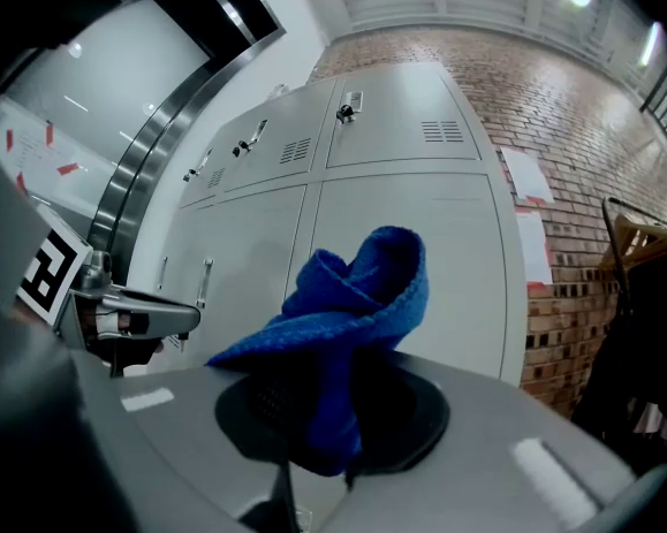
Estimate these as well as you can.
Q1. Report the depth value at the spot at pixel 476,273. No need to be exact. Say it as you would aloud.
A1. one hundred seventy-four millimetres

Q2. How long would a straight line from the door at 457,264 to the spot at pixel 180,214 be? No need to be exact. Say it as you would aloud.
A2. seven hundred seventy-five millimetres

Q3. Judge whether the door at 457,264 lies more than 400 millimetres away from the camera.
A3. no

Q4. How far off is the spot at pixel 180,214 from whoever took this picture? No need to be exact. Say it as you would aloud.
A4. four hundred eighty-four millimetres

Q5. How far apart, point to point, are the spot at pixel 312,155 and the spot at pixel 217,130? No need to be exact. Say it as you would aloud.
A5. seven hundred forty millimetres

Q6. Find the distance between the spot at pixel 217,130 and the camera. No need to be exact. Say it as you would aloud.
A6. six hundred ten millimetres

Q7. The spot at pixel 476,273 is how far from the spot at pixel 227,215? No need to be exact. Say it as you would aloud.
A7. four hundred seventy-four millimetres

